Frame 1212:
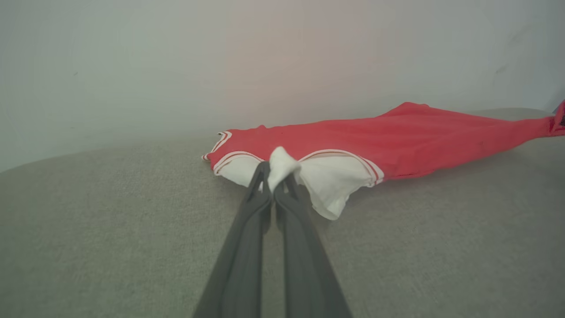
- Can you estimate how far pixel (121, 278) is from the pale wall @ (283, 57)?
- Approximately 42.0 centimetres
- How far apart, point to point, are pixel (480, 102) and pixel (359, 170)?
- Approximately 75.0 centimetres
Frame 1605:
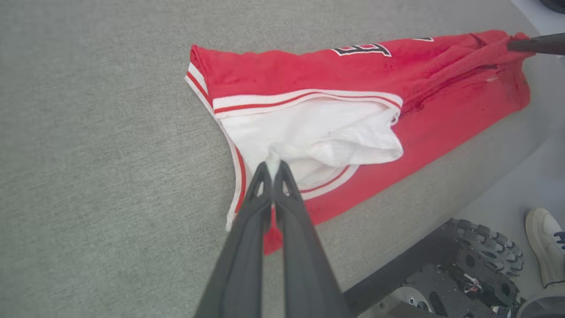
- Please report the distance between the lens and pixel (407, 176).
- Approximately 23.3 centimetres
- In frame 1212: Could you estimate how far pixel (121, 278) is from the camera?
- Approximately 16.2 centimetres
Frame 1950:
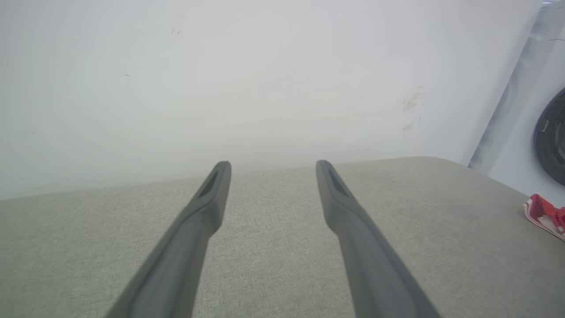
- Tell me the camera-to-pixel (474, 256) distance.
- Approximately 26.7 centimetres
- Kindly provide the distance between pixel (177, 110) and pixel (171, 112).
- Approximately 1.5 centimetres
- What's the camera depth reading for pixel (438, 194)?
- Approximately 39.6 centimetres
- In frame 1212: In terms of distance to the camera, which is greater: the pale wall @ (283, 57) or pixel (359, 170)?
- The pale wall @ (283, 57)
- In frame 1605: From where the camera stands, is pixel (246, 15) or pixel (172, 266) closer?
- Pixel (172, 266)
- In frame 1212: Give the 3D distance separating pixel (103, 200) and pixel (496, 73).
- Approximately 94.2 centimetres
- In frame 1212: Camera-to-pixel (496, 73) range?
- Approximately 60.5 centimetres
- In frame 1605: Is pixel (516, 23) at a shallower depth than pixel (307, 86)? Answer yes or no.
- No
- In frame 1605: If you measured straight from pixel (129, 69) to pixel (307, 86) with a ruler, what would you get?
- Approximately 16.9 centimetres
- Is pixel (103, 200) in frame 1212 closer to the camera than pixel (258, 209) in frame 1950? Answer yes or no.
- Yes
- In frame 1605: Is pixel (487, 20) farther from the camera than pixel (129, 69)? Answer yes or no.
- Yes
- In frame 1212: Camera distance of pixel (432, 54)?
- Approximately 51.6 centimetres
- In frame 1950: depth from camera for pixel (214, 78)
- Approximately 50.9 centimetres
